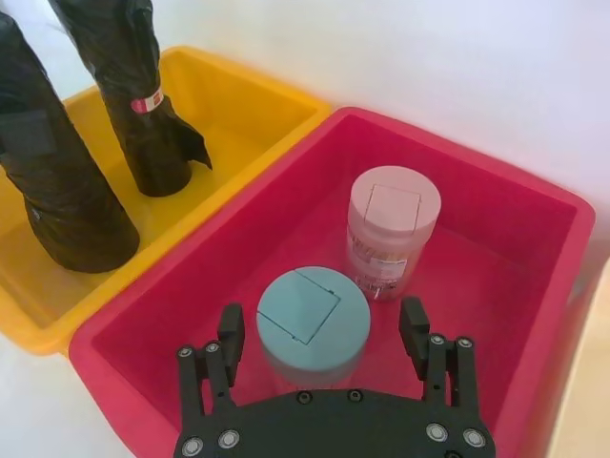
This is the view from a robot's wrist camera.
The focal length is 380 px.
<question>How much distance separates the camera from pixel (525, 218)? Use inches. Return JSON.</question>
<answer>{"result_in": 9.6}</answer>
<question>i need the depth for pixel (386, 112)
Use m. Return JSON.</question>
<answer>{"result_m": 0.282}</answer>
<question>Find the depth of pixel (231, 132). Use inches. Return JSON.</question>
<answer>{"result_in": 14.4}</answer>
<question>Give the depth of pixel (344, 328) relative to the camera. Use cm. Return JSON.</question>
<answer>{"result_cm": 15.6}</answer>
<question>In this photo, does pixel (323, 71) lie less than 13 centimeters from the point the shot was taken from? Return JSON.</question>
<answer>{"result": false}</answer>
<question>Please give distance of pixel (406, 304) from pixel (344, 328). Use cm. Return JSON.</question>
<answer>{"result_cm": 3.1}</answer>
